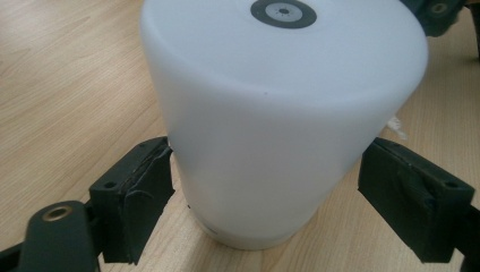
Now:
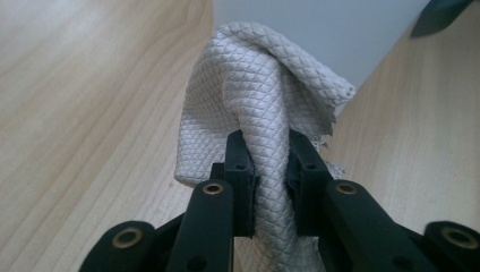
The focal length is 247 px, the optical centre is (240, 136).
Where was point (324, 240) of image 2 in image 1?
on the gripper
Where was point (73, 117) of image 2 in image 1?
[59, 169]
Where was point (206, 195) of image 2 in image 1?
on the gripper
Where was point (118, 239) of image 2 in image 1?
on the gripper
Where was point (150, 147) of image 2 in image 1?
hidden
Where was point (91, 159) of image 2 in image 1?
hidden
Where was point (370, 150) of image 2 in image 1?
[368, 233]
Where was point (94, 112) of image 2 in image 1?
[82, 166]
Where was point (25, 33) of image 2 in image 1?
[40, 86]
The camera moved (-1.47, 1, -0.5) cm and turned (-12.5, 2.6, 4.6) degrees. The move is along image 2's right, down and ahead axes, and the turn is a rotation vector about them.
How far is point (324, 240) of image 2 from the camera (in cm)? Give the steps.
In image 1: it moves with the camera, so can't triangulate
Depth by eye ~ 7.2 cm
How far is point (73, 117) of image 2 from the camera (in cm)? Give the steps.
In image 1: (59, 169)
Lens distortion: small
Corrected for the turn = (59, 169) rotated by (12.5, -2.6, -4.6) degrees = (45, 130)
Shift in x = 45 - 73 = -28 px
Pixels from centre = 45 - 240 = -195 px
Depth = (focal length * move right - pixels from centre * move ahead) / shift = (247 * (-1.47) - (-195) * (-0.5)) / (-28) = (-363.09 - 97.5) / (-28) = -460.59 / (-28) = 16.4 cm
